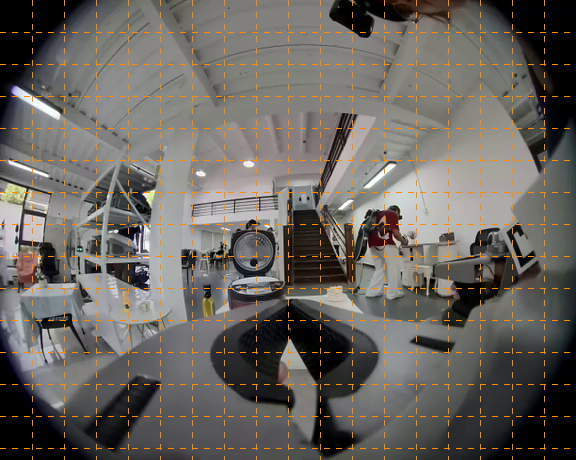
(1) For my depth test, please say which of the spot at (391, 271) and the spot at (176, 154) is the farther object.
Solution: the spot at (391, 271)
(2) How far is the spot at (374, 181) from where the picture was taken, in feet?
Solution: about 9.2ft
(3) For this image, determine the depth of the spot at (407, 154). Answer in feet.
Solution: about 7.0ft
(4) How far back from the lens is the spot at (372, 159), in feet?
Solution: about 8.2ft
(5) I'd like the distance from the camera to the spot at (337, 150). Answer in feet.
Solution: about 10.6ft
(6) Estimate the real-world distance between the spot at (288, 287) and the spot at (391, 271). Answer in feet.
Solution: about 6.3ft
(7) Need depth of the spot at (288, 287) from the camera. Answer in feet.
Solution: about 8.8ft
